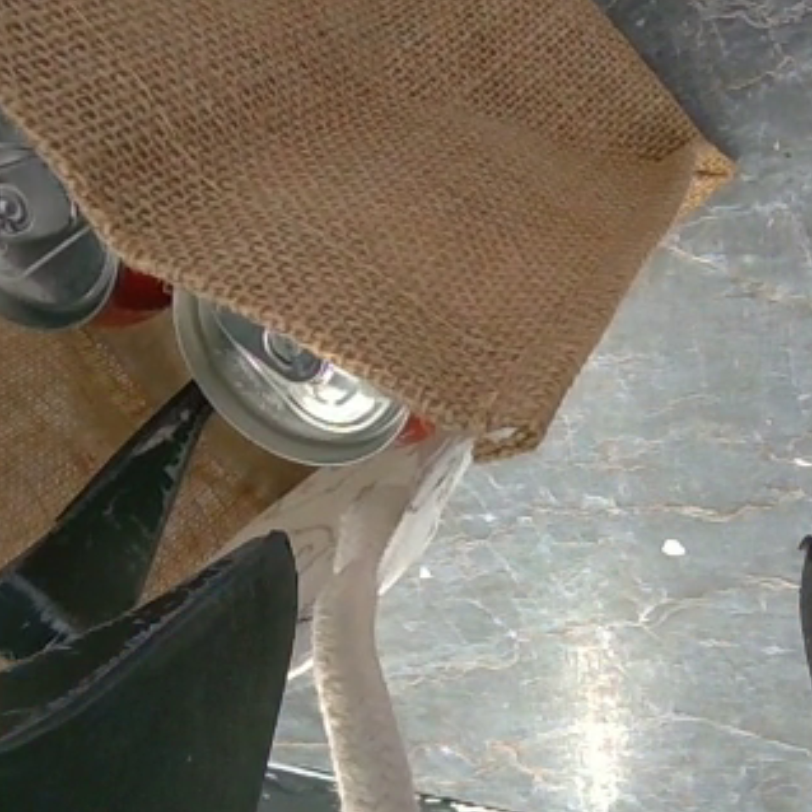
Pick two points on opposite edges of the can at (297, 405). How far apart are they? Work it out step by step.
Physical size ≈ 4.7 cm
Opposite edges: (176, 336), (377, 451)
Size in pixels = sqrt((377 - 176)^2 + (451 - 336)^2) = 232 px
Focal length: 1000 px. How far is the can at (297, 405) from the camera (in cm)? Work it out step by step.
Depth = focal length * physical size / size in pixels = 1000 * 4.7 / 232 = 20.3 cm
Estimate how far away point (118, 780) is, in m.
0.088
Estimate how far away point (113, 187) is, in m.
0.140
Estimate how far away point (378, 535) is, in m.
0.174
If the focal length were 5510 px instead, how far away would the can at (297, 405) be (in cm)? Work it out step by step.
Depth = focal length * physical size / size in pixels = 5510 * 4.7 / 232 = 111.6 cm
